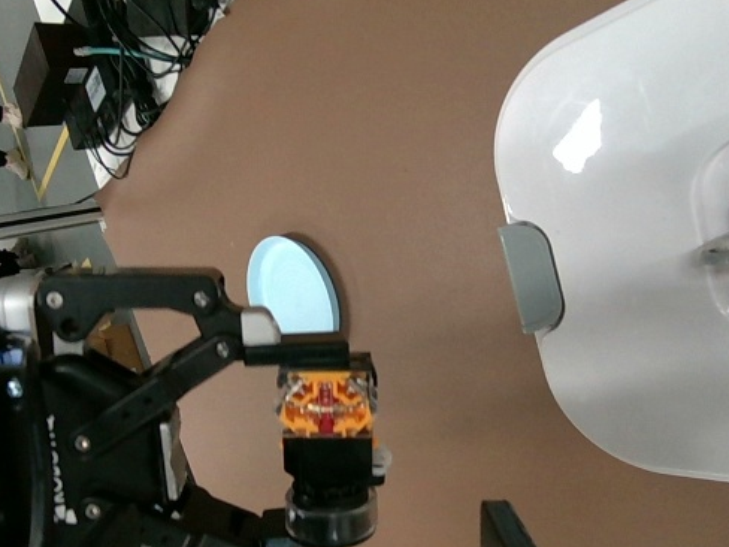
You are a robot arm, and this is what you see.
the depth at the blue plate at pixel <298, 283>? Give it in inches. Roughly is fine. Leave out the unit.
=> 30
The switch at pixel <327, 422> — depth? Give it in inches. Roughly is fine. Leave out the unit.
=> 8
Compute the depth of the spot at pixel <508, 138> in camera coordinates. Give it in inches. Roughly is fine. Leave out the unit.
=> 13
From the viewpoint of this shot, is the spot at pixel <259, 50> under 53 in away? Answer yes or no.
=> yes
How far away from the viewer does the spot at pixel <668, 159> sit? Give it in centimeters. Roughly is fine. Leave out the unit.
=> 28
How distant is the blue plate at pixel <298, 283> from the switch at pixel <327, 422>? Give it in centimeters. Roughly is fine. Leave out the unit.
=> 57
